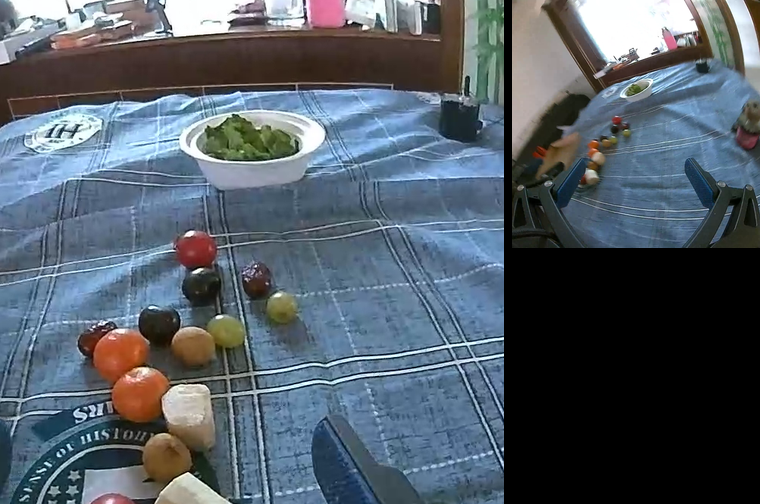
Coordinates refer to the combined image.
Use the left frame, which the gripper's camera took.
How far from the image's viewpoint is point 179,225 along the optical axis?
0.44 m

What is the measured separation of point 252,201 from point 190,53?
600 mm

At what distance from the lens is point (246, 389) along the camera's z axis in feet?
0.93

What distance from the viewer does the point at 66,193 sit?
474mm

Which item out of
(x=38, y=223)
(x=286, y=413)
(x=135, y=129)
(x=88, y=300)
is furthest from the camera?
(x=135, y=129)

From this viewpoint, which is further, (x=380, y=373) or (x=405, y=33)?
(x=405, y=33)

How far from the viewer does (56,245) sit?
1.367 ft

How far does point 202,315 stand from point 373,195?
222mm

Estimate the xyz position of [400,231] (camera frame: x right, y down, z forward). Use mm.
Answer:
(135, -21, 410)

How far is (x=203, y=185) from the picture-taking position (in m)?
0.51

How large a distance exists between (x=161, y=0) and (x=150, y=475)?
0.96 meters

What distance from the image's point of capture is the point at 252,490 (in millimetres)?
226

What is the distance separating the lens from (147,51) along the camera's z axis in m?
0.92

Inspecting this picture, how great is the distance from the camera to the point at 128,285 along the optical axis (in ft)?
1.21

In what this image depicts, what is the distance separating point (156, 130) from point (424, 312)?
468 millimetres

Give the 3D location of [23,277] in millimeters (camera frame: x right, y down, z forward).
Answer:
(-205, 21, 388)

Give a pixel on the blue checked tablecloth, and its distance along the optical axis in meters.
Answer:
(432, 314), 0.331 meters

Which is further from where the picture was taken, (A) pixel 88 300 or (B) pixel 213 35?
(B) pixel 213 35
